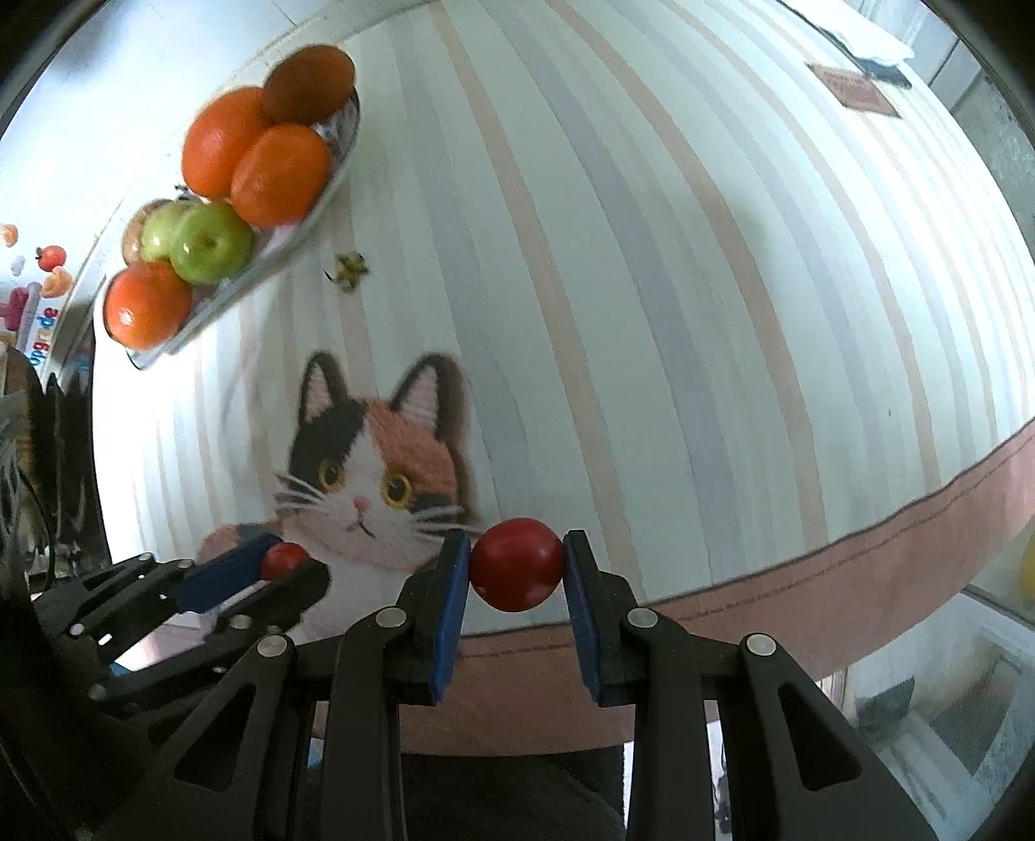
Query: If I want to set a napkin beside the small red round fruit at (519, 559) on the side facing the green apple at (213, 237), which side of the small red round fruit at (519, 559) is that in the image, right or left?
Result: Left
Query: Measuring each object's horizontal distance from the right edge of the image, which is farther, the green apple or the small red round fruit at (519, 559)?
Result: The green apple
Query: If the gripper ignored the item closer to the image's top edge, which of the green apple or the small red round fruit at (519, 559) would it pick?
Result: The small red round fruit
